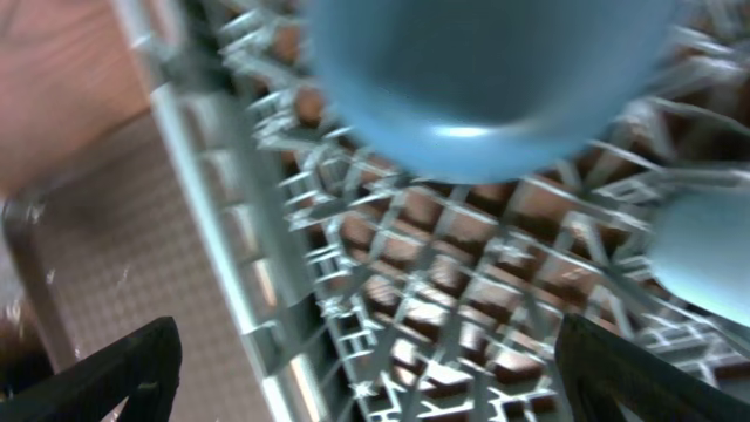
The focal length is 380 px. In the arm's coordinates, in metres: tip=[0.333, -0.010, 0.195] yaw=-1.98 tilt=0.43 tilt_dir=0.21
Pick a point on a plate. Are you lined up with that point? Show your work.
Plate: pixel (493, 81)
Where the gripper would land: (440, 235)
Gap right in the picture: about 0.031 m
Gap up in the picture: about 0.087 m
Picture right, in the arm's axes = (cos(yaw), sin(yaw)) = (cos(-1.98), sin(-1.98)) = (-0.398, -0.917)
Picture up, in the arm's axes = (-sin(yaw), cos(yaw)) = (0.917, -0.398)
Move = gap right * picture right + gap up * picture up = 0.031 * (-0.398, -0.917) + 0.087 * (0.917, -0.398) = (0.067, -0.063) m
Target = tip + move = (0.333, -0.010) + (0.067, -0.063) = (0.400, -0.073) m
Distance to move = sqrt(0.067^2 + (-0.063)^2) = 0.092 m
Lined up (within 0.02 m)? 0.092 >= 0.02, so no
